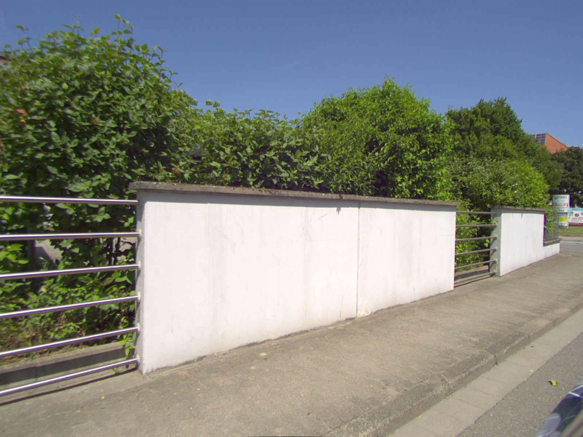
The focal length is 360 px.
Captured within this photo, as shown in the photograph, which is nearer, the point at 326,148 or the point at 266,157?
the point at 266,157

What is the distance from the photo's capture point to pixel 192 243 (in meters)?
3.27

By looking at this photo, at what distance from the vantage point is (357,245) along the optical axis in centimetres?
475

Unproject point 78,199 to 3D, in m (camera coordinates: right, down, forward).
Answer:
(-1.78, -0.16, 3.02)

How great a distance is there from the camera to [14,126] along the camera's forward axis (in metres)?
2.88

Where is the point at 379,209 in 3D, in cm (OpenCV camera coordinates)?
(122, -12, 504)

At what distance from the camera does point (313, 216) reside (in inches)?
167

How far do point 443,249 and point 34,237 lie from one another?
5.71 metres

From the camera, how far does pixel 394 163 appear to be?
601cm

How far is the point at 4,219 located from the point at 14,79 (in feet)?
4.13

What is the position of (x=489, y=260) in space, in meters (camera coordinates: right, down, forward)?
(4.28, 0.89, 7.86)

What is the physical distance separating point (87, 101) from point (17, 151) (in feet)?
2.29

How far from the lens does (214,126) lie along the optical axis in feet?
13.7

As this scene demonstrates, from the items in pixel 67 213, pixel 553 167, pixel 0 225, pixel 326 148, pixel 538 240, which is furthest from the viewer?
pixel 553 167

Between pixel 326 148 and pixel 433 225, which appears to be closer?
pixel 326 148

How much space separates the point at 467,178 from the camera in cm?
854

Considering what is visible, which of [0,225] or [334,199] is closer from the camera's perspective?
[0,225]

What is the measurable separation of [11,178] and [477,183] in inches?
347

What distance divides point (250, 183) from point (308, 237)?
90 centimetres

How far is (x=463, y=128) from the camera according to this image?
106 ft

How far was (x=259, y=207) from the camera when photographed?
377 centimetres

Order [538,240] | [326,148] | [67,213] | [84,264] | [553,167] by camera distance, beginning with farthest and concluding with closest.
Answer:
[553,167]
[538,240]
[326,148]
[84,264]
[67,213]

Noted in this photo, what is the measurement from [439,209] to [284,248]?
3.38 metres
